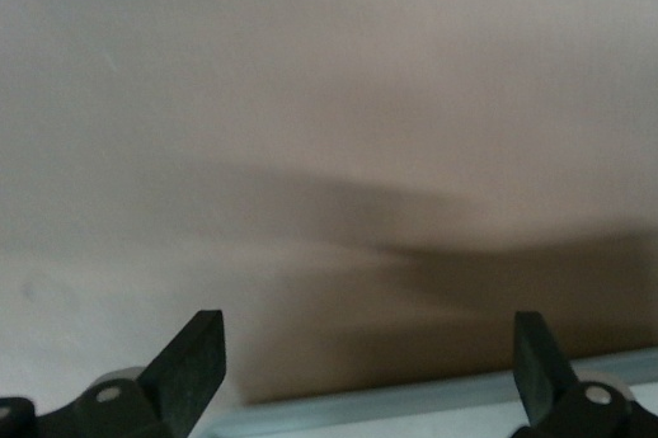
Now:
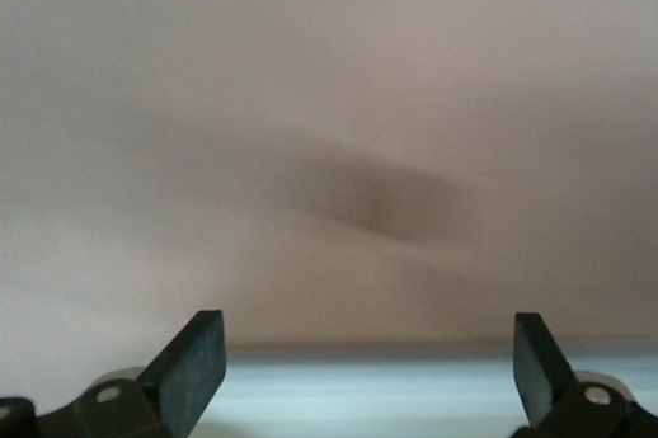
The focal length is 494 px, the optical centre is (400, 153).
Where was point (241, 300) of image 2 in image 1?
[281, 362]
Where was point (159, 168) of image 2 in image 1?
[184, 248]
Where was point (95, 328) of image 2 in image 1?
hidden
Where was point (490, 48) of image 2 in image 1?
[491, 92]
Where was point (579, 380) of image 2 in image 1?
on the gripper
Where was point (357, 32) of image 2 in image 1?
[357, 95]
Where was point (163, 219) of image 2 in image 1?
[194, 295]
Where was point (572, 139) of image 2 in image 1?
[586, 167]
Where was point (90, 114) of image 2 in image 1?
[112, 207]
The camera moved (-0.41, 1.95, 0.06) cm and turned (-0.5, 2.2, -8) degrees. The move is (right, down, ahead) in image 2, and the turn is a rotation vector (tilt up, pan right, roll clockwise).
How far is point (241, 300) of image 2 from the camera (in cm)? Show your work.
In image 1: (281, 362)
Lens distortion: small
Corrected for the turn = (281, 362) rotated by (0.5, -2.2, 8) degrees = (233, 339)
Parallax in y = 339 - 300 = 39 px
Pixels from centre = 339 - 153 = 186 px
Depth = (focal length * move down - pixels from centre * move ahead) / parallax = (494 * 1.95 - 186 * 0.06) / 39 = (963.3 - 11.16) / 39 = 952.14 / 39 = 24.4 cm
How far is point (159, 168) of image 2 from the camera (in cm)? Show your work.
In image 1: (184, 248)
Lens distortion: small
Corrected for the turn = (184, 248) rotated by (0.5, -2.2, 8) degrees = (150, 212)
Parallax in y = 212 - 168 = 44 px
Pixels from centre = 212 - 153 = 59 px
Depth = (focal length * move down - pixels from centre * move ahead) / parallax = (494 * 1.95 - 59 * 0.06) / 44 = (963.3 - 3.54) / 44 = 959.76 / 44 = 21.8 cm
